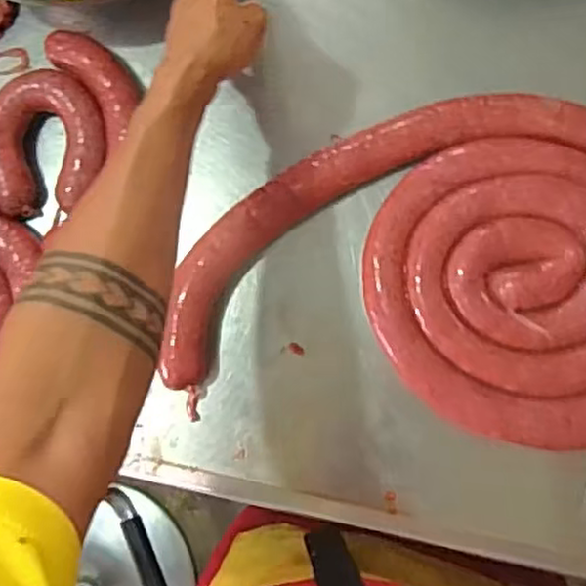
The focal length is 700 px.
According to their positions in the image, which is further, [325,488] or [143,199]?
[325,488]

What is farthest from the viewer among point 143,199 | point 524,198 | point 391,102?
point 391,102

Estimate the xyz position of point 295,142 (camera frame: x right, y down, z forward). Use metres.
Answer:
(0.001, -0.136, 0.618)

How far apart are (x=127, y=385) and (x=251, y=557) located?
367 millimetres

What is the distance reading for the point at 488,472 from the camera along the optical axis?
0.60m

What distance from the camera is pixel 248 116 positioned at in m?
0.63

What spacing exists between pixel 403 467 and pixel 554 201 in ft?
0.80

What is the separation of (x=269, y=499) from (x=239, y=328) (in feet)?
0.47

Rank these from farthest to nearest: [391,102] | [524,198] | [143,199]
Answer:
[391,102] → [524,198] → [143,199]

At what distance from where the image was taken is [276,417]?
2.008 ft

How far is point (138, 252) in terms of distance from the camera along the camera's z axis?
1.211 feet

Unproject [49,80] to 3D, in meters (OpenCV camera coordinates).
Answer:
(-0.223, -0.194, 0.601)

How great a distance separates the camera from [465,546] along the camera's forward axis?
595mm

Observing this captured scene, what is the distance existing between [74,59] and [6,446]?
423mm

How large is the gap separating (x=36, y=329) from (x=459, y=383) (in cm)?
35.5

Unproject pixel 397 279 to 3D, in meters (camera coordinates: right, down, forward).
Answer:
(0.081, -0.013, 0.571)

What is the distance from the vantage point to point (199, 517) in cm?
139.4

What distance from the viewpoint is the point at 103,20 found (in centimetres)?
64.3

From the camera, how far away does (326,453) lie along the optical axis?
606 mm

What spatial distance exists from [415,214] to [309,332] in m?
0.14

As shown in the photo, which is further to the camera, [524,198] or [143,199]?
[524,198]

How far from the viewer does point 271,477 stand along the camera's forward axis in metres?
0.61

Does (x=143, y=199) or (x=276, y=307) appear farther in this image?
(x=276, y=307)
